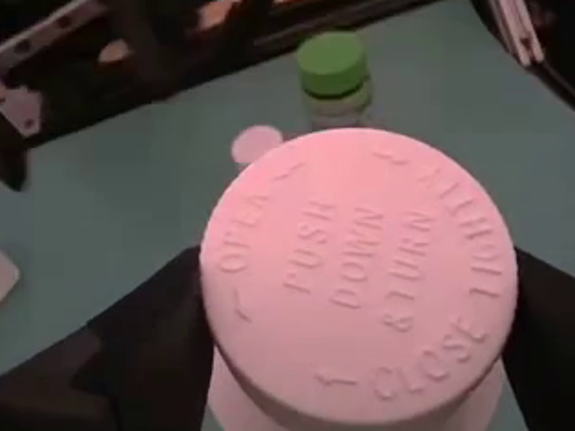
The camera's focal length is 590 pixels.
What distance separates the point at 466,139 from the white cap at pixel 356,267?
(A) 14.0 inches (B) 27.3 inches
A
what is distance of the white cap at pixel 356,267 to the camera
(A) 5.6 inches (B) 9.5 inches (C) 3.4 inches
C
Need to know the nearer one: the point at 221,291 or the point at 466,139.
(A) the point at 221,291 (B) the point at 466,139
A
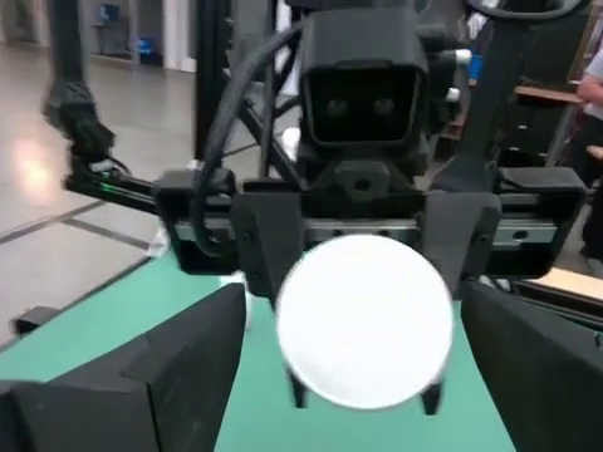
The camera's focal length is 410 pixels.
What distance separates the white cap at pixel 364,323 from the point at 282,327?
(A) 1.3 inches (B) 0.8 inches
B
what is distance of the white cap at pixel 364,323 to the camera
(A) 2.4 inches (B) 1.5 inches (C) 3.8 inches
C
Need to know the nearer one: the point at 334,319 or the point at 520,284.
(A) the point at 334,319 (B) the point at 520,284
A
